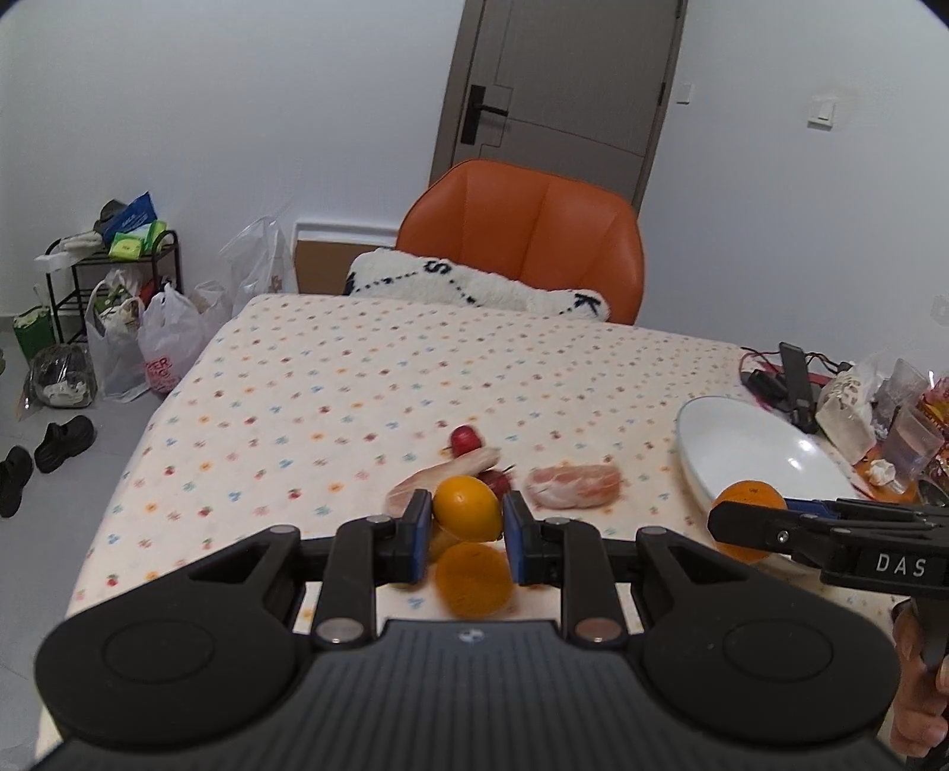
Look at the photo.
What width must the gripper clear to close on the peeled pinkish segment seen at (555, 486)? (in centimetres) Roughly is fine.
3 centimetres
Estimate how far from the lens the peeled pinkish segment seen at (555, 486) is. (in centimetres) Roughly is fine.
27 centimetres
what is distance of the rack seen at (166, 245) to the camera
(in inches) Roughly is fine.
52 inches
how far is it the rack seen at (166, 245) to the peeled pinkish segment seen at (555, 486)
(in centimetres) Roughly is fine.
174 centimetres
